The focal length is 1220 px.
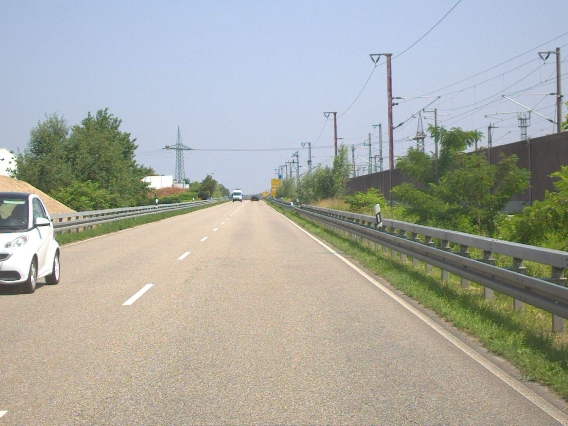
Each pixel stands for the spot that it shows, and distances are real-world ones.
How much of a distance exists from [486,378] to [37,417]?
153 inches

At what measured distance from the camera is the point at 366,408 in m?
8.71

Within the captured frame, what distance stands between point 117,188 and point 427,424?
67385 mm

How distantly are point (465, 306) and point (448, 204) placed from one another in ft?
74.4

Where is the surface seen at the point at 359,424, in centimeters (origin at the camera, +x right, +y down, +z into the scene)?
(51, 140, 811)

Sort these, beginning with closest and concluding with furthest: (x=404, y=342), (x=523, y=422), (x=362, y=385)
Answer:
(x=523, y=422), (x=362, y=385), (x=404, y=342)

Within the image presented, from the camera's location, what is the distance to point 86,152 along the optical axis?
76709 millimetres

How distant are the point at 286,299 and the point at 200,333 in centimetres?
450

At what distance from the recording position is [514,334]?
12165 millimetres

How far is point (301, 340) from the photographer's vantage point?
1273 centimetres

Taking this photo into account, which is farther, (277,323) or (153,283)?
(153,283)

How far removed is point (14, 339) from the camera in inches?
492

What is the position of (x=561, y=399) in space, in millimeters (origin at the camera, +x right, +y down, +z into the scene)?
(2097, 1397, 9220)

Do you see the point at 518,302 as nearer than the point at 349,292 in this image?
Yes

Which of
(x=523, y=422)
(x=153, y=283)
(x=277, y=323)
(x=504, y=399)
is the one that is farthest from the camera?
(x=153, y=283)

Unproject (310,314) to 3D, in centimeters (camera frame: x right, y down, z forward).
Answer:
(34, 127, 1536)

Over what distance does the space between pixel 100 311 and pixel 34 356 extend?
426 centimetres

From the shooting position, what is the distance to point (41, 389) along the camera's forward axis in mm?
9373

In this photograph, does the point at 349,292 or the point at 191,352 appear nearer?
the point at 191,352

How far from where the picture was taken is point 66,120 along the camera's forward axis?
249ft

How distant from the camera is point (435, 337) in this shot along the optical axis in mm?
13116

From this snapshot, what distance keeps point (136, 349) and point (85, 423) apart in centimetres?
376

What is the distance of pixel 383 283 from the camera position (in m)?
20.8
